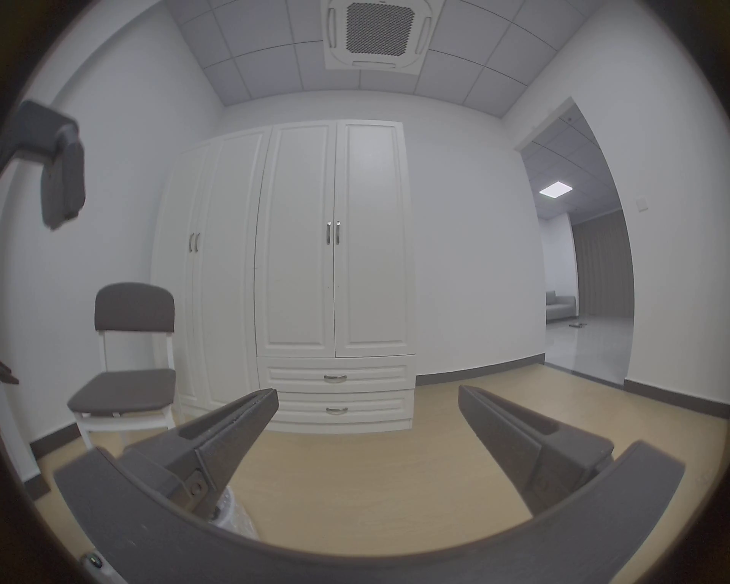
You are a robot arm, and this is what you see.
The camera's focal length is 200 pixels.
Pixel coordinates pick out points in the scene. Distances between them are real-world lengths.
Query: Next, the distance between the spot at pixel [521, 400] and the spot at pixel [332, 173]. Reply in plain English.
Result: Around 186.4 centimeters.
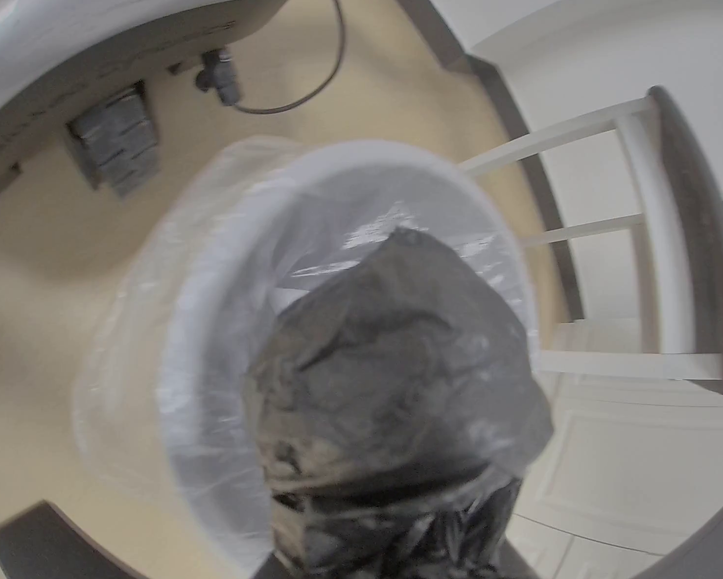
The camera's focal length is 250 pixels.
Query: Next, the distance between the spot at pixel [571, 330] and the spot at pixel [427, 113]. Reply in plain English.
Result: Around 94.7 centimeters.
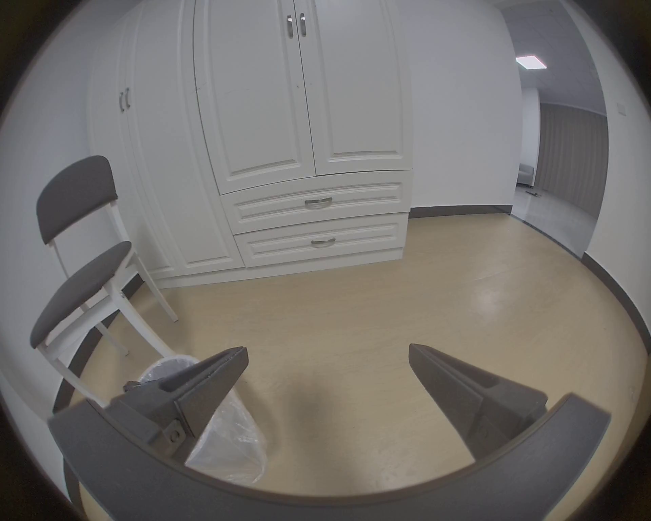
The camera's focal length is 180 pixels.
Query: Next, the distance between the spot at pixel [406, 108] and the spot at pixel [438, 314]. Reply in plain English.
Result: Around 78.7 centimeters.
